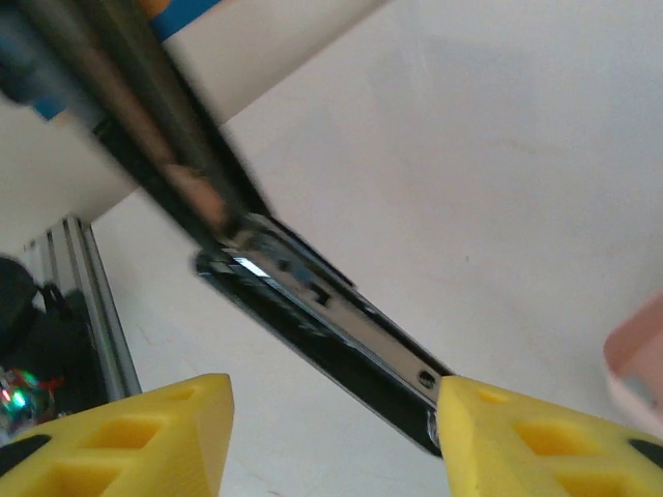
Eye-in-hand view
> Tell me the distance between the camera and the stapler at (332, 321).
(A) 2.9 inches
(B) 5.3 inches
B
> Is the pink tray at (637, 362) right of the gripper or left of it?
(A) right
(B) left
A
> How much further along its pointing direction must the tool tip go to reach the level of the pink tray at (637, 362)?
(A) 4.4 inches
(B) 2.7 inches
A
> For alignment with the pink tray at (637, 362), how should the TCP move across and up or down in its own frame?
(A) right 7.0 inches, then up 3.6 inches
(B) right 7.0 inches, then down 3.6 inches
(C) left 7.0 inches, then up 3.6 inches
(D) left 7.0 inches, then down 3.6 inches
B
